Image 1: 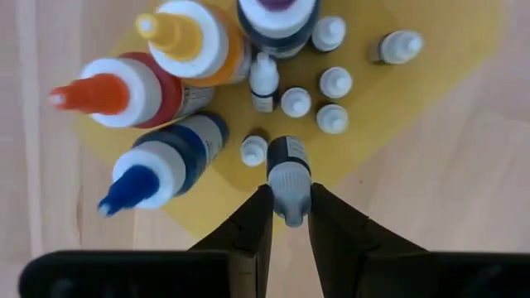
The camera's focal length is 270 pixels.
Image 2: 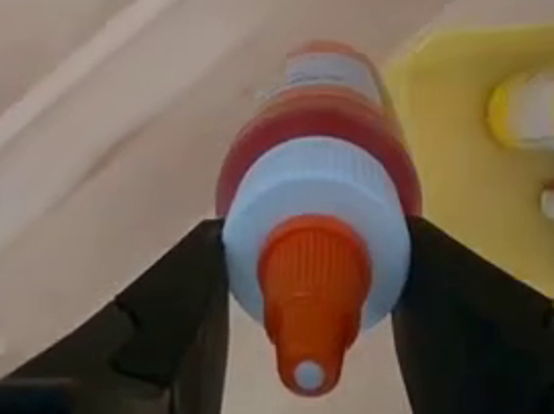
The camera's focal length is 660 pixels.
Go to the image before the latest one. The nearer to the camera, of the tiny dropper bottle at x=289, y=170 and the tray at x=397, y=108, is the tiny dropper bottle.
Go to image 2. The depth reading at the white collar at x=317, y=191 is 0.10 meters.
